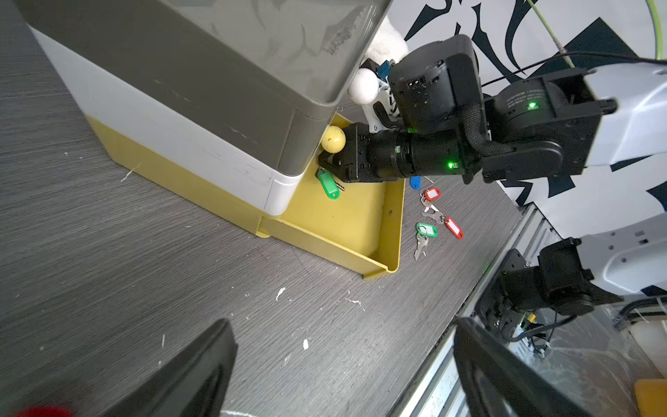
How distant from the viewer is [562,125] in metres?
0.18

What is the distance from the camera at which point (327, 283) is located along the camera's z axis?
1.011ft

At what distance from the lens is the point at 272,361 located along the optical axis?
247 millimetres

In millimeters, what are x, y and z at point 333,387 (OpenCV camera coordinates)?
(-7, 197, 262)

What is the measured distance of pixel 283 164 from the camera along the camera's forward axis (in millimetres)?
166

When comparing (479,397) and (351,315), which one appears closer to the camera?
(479,397)

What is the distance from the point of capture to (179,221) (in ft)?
0.87

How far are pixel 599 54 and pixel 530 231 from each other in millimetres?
364

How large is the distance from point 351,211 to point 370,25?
23.2 cm

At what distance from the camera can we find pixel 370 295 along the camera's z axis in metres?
0.33

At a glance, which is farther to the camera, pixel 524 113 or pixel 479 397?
pixel 524 113

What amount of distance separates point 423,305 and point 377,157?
0.23 m

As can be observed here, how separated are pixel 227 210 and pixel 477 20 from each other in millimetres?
725

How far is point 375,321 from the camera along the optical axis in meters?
0.32

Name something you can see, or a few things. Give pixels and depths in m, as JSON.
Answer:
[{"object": "green tag", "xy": [327, 184], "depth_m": 0.358}, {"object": "white knob", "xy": [362, 90], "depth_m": 0.227}, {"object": "yellow drawer", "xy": [346, 223], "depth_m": 0.358}, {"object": "yellow knob", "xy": [332, 139], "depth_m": 0.264}]

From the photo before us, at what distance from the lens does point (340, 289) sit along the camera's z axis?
1.028 feet

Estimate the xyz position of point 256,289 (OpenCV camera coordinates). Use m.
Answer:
(-0.097, 0.096, 0.269)

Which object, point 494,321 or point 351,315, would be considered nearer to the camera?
point 351,315
